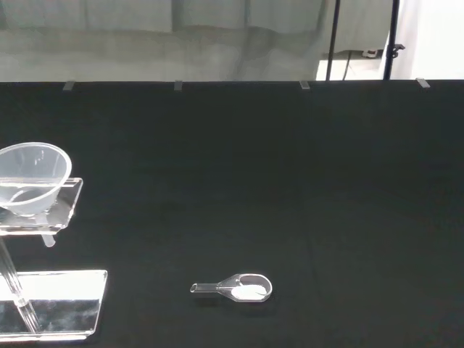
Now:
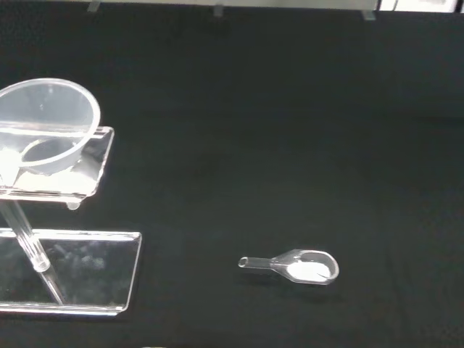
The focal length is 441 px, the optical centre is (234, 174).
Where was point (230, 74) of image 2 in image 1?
[187, 137]
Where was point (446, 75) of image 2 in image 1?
[367, 131]
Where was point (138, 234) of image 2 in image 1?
[105, 271]
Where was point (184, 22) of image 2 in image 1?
[148, 96]
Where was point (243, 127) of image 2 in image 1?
[197, 180]
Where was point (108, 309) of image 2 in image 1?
[78, 333]
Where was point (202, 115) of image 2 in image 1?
[162, 171]
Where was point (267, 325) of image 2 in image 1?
[213, 338]
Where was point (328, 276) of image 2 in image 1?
[265, 294]
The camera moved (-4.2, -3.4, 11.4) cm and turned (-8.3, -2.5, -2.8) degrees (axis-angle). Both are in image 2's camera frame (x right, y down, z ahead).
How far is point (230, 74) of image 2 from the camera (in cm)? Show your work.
Match in image 1: (187, 137)
Lens distortion: small
Corrected for the turn = (187, 137) rotated by (8.3, 2.5, 2.8) degrees = (209, 70)
Shift in x = 209 - 230 = -21 px
Pixels from centre = 209 - 234 = -25 px
Depth = (focal length × move right - pixels from centre × move ahead) / shift = (441 × (-4.2) - (-25) × 11.4) / (-21) = (-1852.2 - (-285)) / (-21) = -1567.2 / (-21) = 74.6 cm
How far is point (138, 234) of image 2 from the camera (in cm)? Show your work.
Match in image 1: (105, 271)
Lens distortion: small
Corrected for the turn = (105, 271) rotated by (8.3, 2.5, 2.8) degrees = (125, 199)
Shift in y = 199 - 234 = -35 px
Pixels from centre = 199 - 174 = 25 px
Depth = (focal length × move down - pixels from centre × move ahead) / shift = (441 × (-3.4) - 25 × 11.4) / (-35) = (-1499.4 - 285) / (-35) = -1784.4 / (-35) = 51.0 cm
